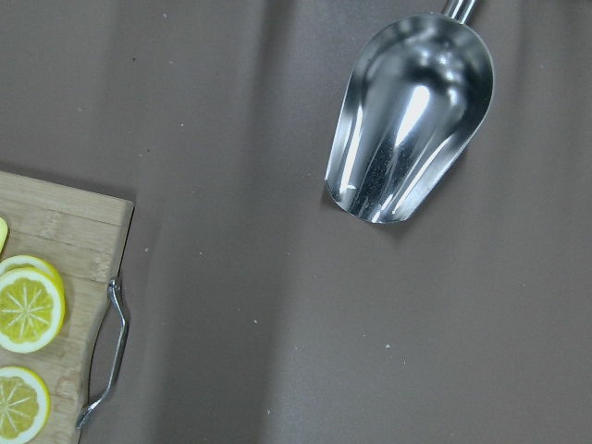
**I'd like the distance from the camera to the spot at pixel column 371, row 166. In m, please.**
Estimated at 0.301 m.

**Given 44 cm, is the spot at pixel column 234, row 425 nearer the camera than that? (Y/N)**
Y

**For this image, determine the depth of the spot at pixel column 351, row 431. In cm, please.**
Roughly 31.9 cm.

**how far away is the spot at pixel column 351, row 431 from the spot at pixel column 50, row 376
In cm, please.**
It comes to 22.7 cm.

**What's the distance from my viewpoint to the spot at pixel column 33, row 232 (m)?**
It's 0.323 m away.

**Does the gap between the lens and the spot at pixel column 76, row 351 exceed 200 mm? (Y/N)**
Y

